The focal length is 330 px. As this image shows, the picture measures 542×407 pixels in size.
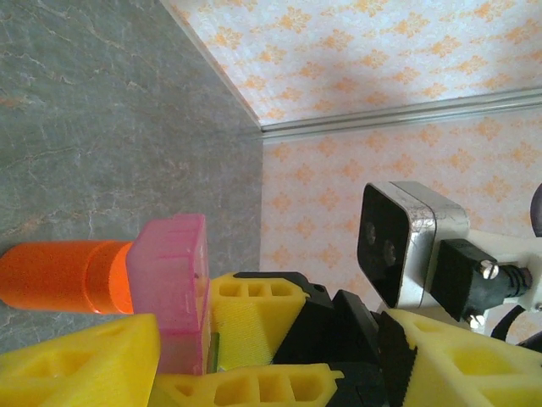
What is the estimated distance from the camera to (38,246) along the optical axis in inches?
9.89

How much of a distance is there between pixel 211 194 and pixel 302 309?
446 millimetres

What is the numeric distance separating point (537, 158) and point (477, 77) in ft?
0.723

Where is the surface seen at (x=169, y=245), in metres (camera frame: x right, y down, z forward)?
(-0.031, 0.013, 0.105)

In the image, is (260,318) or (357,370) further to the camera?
(260,318)

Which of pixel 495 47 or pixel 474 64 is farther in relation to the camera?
pixel 474 64

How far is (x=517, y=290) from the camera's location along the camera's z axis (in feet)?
0.344

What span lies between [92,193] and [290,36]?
443 millimetres

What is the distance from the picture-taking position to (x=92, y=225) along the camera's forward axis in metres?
0.336

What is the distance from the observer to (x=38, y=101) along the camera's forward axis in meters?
0.288

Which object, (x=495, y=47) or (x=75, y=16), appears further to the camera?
(x=495, y=47)

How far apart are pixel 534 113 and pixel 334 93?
0.445 m

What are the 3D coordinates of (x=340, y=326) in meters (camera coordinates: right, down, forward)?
(0.035, 0.058, 0.158)

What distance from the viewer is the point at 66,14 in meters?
0.320

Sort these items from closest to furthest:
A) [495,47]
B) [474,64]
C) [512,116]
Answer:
[495,47] → [474,64] → [512,116]

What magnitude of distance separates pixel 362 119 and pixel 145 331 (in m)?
0.837

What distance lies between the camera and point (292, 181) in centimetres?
88.2

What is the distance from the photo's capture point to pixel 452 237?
0.114m

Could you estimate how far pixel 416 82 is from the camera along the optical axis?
0.717 meters

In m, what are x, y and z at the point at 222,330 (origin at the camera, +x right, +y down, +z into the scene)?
(-0.021, 0.058, 0.153)

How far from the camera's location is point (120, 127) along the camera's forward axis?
380 millimetres

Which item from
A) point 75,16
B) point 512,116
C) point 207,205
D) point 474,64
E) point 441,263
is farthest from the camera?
point 512,116

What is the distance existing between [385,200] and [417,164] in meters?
0.735
